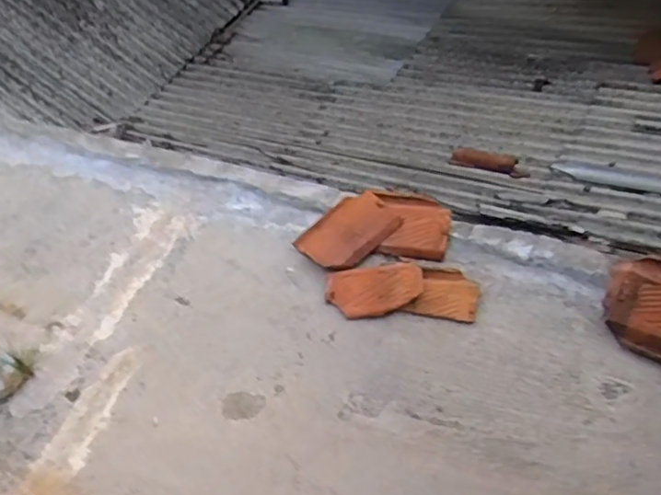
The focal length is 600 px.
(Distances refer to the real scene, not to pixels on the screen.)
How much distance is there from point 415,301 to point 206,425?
2.164 ft

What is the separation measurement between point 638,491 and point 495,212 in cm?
132.8

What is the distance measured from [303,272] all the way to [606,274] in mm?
882

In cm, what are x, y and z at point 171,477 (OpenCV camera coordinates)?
(-39.9, 58.1, 149.6)

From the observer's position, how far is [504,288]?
1.689 metres

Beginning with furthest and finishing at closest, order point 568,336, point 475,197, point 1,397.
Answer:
point 475,197 > point 1,397 > point 568,336

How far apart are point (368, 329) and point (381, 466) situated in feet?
1.281

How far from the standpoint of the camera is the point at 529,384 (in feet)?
4.922

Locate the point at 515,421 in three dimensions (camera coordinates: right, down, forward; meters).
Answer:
(0.460, 0.435, 1.427)

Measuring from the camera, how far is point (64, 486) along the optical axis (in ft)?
4.988

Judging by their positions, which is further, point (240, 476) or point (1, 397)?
point (1, 397)

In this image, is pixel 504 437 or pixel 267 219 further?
pixel 267 219

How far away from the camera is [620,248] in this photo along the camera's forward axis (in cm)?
208.7

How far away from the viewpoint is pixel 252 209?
2042 mm

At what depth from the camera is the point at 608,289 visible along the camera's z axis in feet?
5.225

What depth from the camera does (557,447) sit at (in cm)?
137.0

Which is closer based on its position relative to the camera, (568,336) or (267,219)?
(568,336)

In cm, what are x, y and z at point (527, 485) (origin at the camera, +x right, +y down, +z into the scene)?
(46.1, 55.8, 133.1)

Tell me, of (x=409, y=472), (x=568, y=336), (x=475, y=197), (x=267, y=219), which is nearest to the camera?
(x=409, y=472)

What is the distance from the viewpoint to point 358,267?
1.817m

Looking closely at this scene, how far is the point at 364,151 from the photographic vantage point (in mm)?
2909

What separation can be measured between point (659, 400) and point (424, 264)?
29.10 inches

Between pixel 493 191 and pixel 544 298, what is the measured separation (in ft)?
3.065
